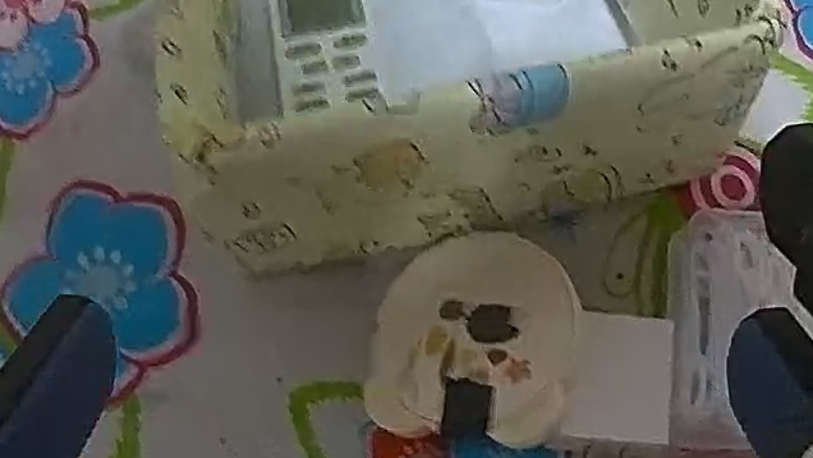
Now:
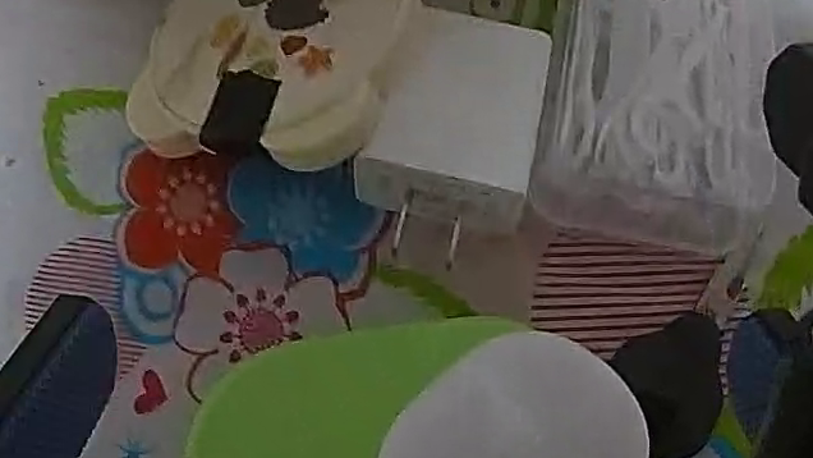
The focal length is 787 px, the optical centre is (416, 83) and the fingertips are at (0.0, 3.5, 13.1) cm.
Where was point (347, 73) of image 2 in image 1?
[543, 379]
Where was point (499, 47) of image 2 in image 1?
[641, 339]
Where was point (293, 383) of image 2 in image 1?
out of view
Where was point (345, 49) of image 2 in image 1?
[538, 360]
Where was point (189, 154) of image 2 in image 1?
[423, 435]
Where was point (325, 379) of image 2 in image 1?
out of view
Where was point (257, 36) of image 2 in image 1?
[464, 347]
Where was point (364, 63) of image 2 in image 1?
[556, 372]
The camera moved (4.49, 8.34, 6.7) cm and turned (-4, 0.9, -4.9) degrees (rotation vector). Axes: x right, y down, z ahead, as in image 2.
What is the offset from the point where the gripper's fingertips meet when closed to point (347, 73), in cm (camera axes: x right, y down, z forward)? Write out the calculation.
Same point in image 1: (543, 379)
Lens distortion: too large to triangulate
Estimated depth ~ 17.7 cm
Right of the camera = (x - centre x) * depth / focal length = (347 - 416) * 17.7 / 787 = -1.6 cm
Down from the camera = (y - centre y) * depth / focal length = (73 - 83) * 17.7 / 787 = -0.2 cm
Offset = (right, down, depth) - fingertips = (-1.6, -0.2, 17.7) - (0.0, 3.5, 13.1) = (-1.6, -3.7, 4.6) cm
Would the fingertips close on that exact spot? no
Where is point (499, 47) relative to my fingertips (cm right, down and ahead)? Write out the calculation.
Same point in image 1: (641, 339)
Lens distortion: too large to triangulate
Estimated depth ~ 19.1 cm
Right of the camera = (x - centre x) * depth / focal length = (499 - 416) * 19.1 / 787 = 2.0 cm
Down from the camera = (y - centre y) * depth / focal length = (47 - 83) * 19.1 / 787 = -0.9 cm
Offset = (right, down, depth) - fingertips = (2.0, -0.9, 19.1) - (0.0, 3.5, 13.1) = (2.0, -4.4, 6.0) cm
Would the fingertips close on that exact spot? no
